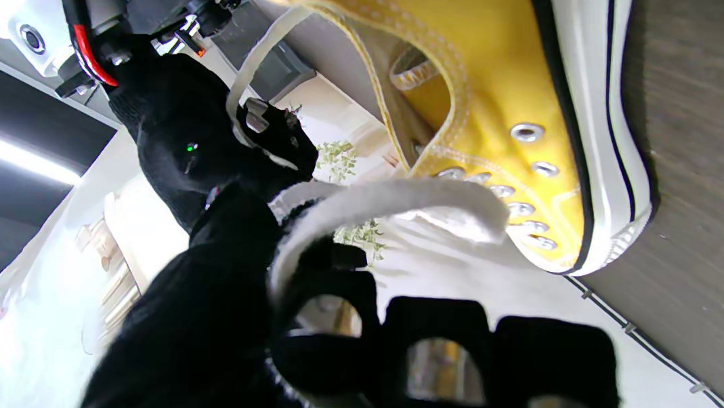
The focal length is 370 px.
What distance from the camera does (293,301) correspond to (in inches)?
3.64

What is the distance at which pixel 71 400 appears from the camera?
641mm

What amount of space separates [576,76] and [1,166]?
14.328 feet

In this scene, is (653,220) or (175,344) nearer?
(175,344)

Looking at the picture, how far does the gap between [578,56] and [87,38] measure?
0.181 metres

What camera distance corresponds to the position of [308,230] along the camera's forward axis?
0.358 ft

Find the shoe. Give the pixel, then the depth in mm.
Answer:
(504, 82), 98 mm

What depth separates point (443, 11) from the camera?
8.1 cm

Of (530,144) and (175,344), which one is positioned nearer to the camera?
(175,344)

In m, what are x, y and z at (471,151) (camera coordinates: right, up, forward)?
(0.035, 0.016, 0.120)

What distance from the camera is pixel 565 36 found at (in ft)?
0.294

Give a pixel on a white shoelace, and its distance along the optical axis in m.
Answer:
[362, 198], 0.113 m

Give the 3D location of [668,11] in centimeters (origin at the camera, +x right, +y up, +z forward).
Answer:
(7.6, 4.8, 9.7)

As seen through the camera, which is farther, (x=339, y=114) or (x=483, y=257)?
(x=339, y=114)

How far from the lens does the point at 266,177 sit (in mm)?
194

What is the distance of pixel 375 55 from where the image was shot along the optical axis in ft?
0.396

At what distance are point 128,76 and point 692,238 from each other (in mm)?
269

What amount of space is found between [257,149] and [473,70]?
0.132m

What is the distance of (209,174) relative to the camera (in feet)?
0.569
